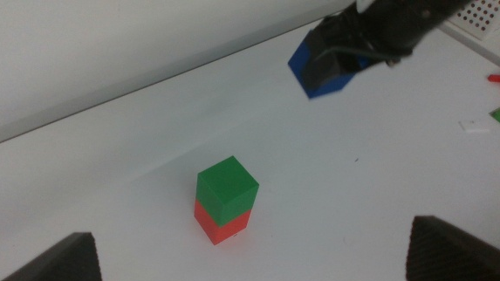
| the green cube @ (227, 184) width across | 6.7 cm |
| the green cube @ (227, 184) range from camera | 42.8 cm |
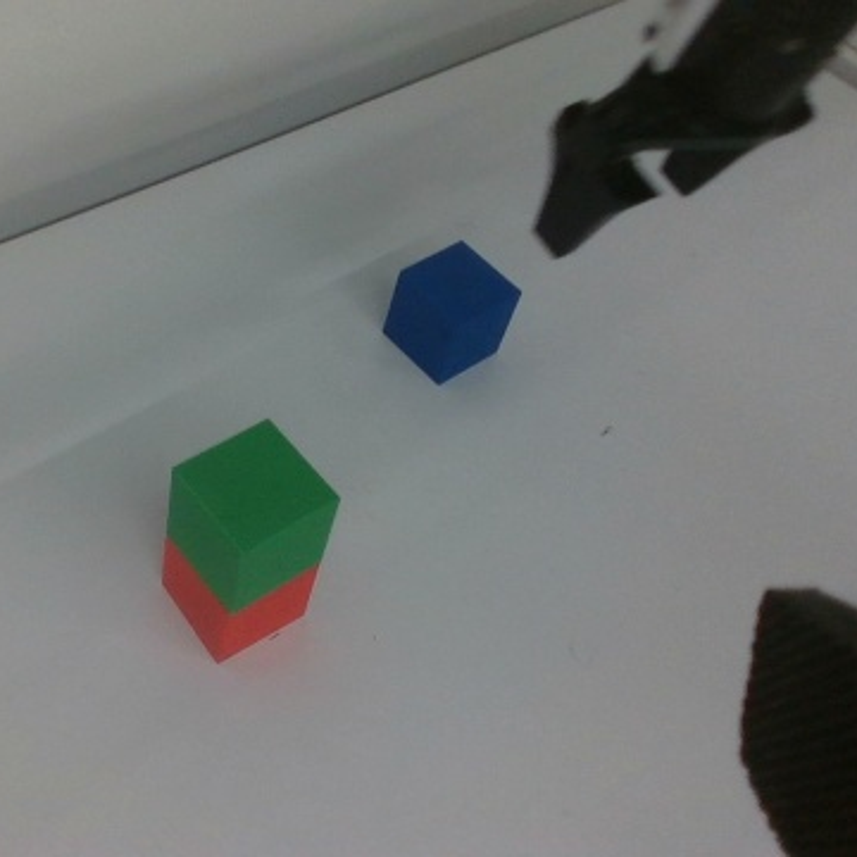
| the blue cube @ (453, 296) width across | 7.1 cm |
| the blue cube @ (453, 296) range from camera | 59.3 cm |
